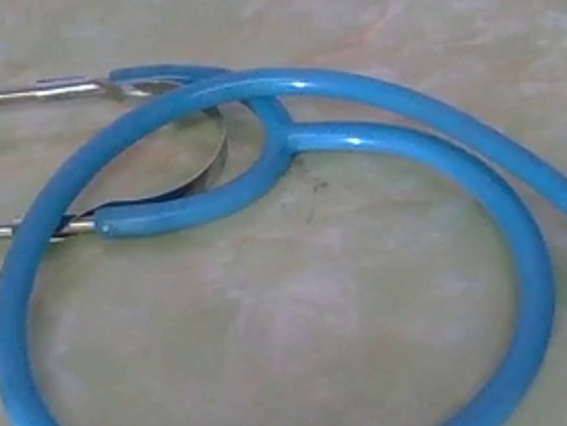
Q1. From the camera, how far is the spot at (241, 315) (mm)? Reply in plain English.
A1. That's 205 mm.

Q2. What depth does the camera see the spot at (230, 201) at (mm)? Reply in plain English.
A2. About 230 mm.

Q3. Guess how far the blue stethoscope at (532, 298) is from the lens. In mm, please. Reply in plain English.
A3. 193 mm.

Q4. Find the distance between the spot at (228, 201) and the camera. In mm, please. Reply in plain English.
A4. I'd say 230 mm.

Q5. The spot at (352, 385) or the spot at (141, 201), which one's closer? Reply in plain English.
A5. The closer one is the spot at (352, 385).

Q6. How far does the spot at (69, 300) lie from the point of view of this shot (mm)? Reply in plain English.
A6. Close to 213 mm.

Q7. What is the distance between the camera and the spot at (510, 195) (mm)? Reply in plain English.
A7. The camera is 216 mm from the spot at (510, 195).

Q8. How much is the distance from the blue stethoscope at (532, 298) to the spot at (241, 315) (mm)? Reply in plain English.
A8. 73 mm or so.

